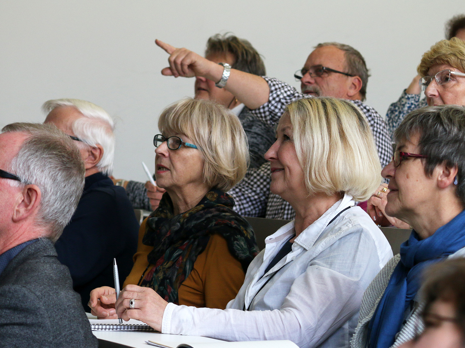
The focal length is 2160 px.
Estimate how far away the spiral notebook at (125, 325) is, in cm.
426.4
